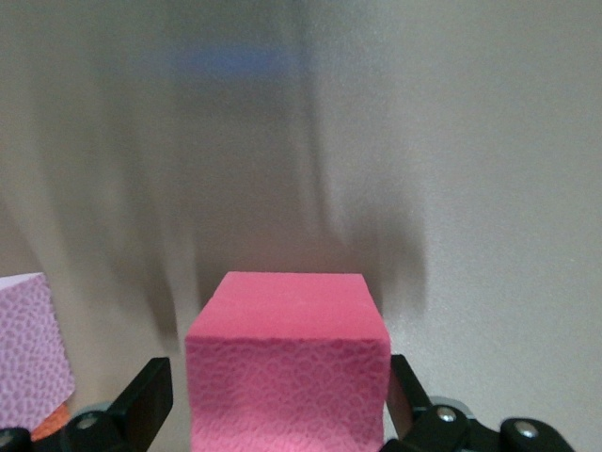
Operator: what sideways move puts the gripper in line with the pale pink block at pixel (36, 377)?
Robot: 0.102m to the left
